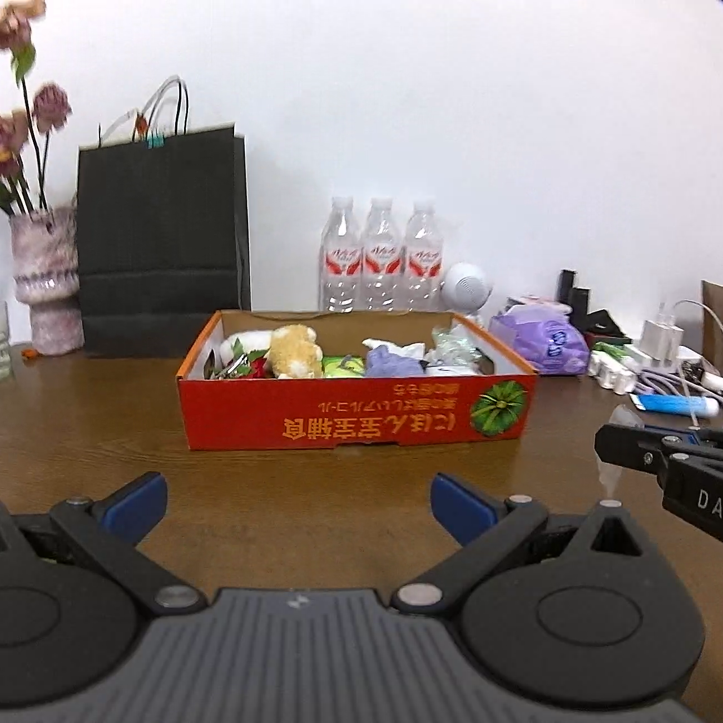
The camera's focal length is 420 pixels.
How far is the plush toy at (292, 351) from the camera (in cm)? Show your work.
Real size ~ 6.1 cm
Edge pixels: (268, 351), (322, 351)
Apparent size = 322 - 268 = 54 px
Distance = focal length * real size / apparent size = 420 * 6.1 / 54 = 47.4 cm
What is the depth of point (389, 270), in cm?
59.8
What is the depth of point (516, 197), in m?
0.596
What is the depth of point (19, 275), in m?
0.530
